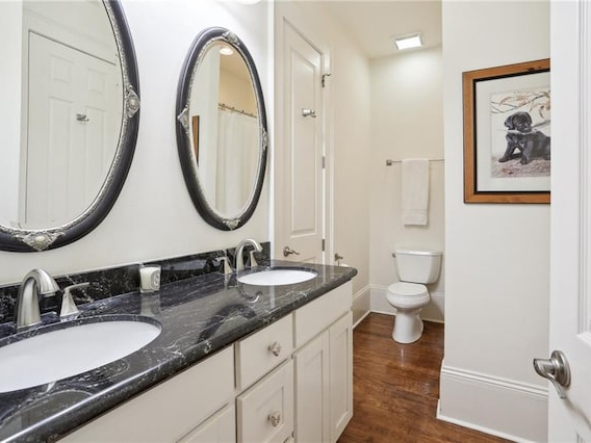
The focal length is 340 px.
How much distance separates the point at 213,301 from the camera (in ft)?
3.65

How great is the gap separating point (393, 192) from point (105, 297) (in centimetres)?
299

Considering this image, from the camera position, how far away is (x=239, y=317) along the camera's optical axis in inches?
37.3

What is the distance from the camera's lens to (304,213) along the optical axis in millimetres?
2316

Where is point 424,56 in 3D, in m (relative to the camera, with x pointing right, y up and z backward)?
(1.28, 1.64, -3.34)

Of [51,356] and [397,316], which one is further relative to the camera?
[397,316]

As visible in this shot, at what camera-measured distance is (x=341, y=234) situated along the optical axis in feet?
9.56

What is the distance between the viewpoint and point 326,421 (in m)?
1.45

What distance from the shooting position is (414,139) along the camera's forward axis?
3.40 m

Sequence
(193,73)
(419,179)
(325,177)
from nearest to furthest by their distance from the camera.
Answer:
1. (193,73)
2. (325,177)
3. (419,179)

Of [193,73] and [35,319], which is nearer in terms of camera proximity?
[35,319]

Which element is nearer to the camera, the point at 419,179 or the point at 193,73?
the point at 193,73

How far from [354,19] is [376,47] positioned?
1.95 feet

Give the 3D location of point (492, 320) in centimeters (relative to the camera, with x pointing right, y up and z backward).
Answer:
(106, -53, -180)

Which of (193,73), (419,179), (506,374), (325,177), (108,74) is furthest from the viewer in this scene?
(419,179)

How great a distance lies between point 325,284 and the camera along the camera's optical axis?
135 centimetres

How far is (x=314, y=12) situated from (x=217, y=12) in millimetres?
1112

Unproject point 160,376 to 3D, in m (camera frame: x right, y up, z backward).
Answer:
(-0.26, -0.30, -0.66)

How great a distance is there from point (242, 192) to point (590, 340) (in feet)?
5.00

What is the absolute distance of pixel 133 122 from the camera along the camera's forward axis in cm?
122

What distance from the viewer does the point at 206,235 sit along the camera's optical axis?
1581 mm

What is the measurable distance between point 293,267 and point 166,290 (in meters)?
0.66

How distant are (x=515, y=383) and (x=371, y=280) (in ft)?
6.40
